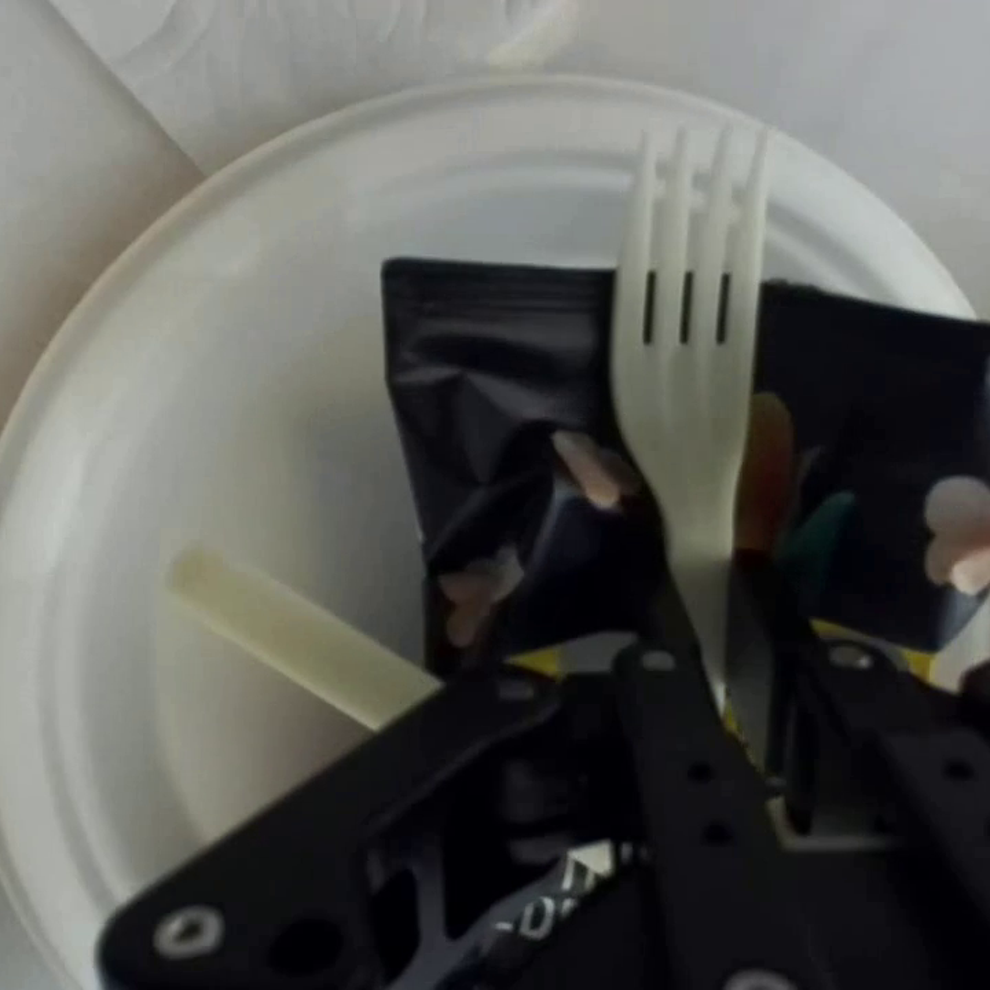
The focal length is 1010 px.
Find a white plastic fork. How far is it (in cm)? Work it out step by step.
Position in the image: (689, 400)
Opposite edges: (614, 405), (747, 417)
Size in the image = √((747 − 614)² + (417 − 405)²) = 134 px
True size ≈ 2.1 cm
Depth = focal length × true size / size in the image = 1010 × 2.1 / 134 = 15.8 cm
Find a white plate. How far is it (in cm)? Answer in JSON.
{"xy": [32, 550], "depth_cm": 17.7}
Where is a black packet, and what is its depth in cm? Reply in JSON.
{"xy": [862, 413], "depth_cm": 14.9}
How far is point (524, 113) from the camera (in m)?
0.185
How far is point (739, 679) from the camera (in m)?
0.156
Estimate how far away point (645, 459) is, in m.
0.158
